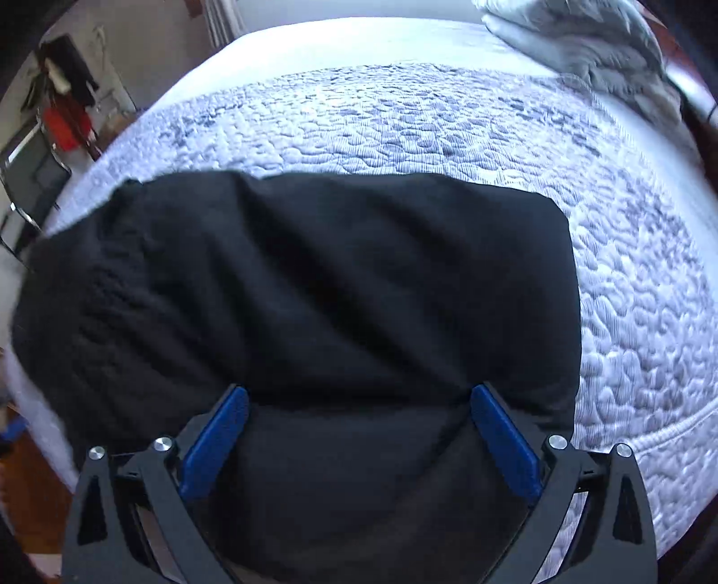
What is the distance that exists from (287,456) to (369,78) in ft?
1.700

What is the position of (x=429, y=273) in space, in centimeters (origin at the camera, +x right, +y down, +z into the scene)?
(2.9, -1.4, 11.2)

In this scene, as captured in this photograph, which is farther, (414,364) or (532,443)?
(414,364)

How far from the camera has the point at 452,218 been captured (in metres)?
0.112

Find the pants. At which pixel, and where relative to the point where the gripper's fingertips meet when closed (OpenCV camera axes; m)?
(305, 287), offset (-0.023, -0.044, -0.016)

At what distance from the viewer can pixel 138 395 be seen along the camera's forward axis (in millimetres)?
91

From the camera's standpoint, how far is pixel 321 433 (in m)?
0.103

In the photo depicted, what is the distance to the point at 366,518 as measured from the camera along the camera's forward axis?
0.084 metres

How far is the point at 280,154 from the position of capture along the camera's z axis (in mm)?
249

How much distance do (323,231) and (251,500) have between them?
0.118 metres

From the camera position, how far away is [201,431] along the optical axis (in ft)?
0.245

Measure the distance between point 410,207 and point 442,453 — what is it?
0.343 feet

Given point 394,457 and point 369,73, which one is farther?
point 369,73

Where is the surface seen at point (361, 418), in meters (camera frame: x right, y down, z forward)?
(0.001, 0.046, 0.106)

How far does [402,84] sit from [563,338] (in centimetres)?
43.0

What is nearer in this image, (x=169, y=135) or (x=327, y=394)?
(x=327, y=394)

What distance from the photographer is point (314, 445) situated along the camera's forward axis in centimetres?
10.0

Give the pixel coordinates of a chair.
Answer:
(31, 180)

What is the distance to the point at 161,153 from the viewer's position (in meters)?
0.309
